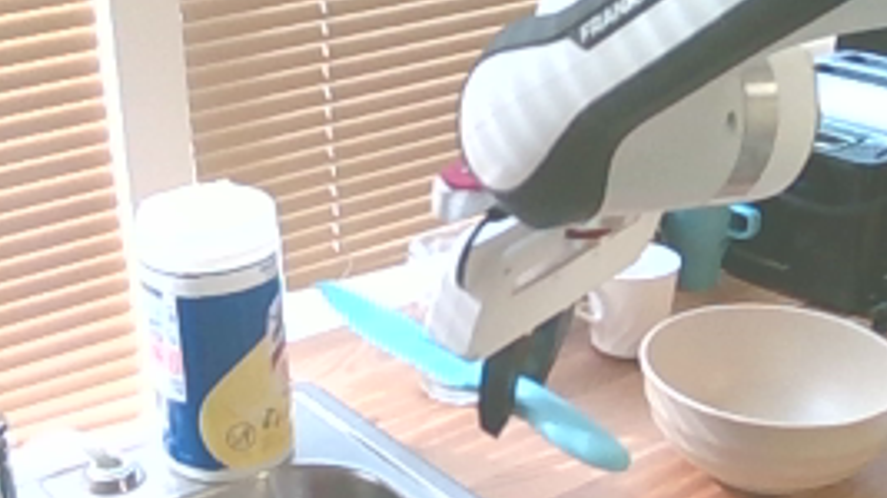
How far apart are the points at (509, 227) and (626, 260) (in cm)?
14.6
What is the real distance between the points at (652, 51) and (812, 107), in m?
0.14
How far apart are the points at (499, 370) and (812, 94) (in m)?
0.28
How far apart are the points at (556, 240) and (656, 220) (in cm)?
12.2
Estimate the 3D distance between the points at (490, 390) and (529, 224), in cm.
24.8
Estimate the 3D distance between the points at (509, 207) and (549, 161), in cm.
4.0
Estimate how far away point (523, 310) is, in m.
0.78
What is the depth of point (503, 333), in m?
0.77
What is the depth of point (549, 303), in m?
0.80
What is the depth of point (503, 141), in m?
0.61
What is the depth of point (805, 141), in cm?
63.7
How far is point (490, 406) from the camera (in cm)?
86.4
